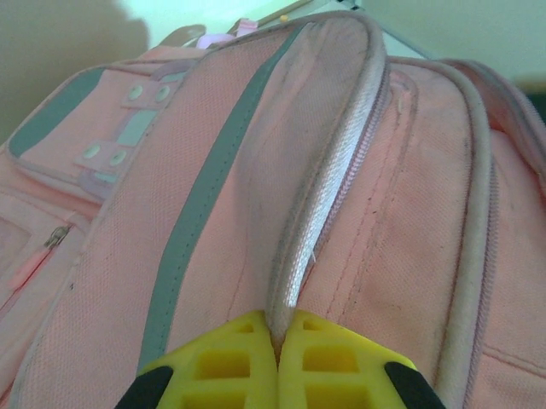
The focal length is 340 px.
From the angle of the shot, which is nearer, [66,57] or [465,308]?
[465,308]

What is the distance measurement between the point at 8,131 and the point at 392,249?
39.6cm

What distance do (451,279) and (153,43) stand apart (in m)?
0.410

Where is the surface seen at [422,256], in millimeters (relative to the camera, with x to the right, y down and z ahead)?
(47, 16, 106)

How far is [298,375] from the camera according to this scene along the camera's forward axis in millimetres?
60

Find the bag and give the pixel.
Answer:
[188, 230]

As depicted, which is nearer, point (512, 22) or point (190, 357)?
point (190, 357)

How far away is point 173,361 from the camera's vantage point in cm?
6.6

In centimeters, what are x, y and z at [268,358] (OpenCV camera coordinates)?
(-0.1, 3.1, 6.6)

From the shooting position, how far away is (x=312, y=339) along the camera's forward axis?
73 mm

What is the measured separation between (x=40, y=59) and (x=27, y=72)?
18 millimetres

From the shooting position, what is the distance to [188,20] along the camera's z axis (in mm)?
407

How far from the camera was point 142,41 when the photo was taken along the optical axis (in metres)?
0.381

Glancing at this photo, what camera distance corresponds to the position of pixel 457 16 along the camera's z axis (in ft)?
1.571

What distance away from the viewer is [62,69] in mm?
338

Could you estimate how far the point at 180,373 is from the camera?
6.2 cm

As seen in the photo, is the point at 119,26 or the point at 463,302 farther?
the point at 119,26

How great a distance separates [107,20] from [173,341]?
1.154ft
